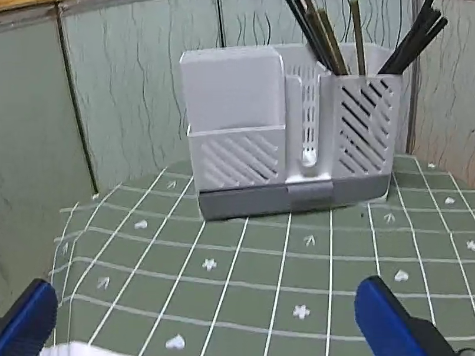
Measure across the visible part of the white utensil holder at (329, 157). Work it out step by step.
True span ≈ 19.7 cm
Edges: (289, 45), (305, 210)
Span in the image = sqrt((305 - 289)^2 + (210 - 45)^2) = 166 px
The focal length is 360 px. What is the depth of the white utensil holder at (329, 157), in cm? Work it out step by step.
Depth = focal length * true span / span in the image = 360 * 19.7 / 166 = 42.7 cm
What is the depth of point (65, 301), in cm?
33.5
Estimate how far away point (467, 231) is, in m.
0.341
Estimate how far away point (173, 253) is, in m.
0.382
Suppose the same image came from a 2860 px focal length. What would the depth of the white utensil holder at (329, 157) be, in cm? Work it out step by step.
Depth = focal length * true span / span in the image = 2860 * 19.7 / 166 = 339.4 cm
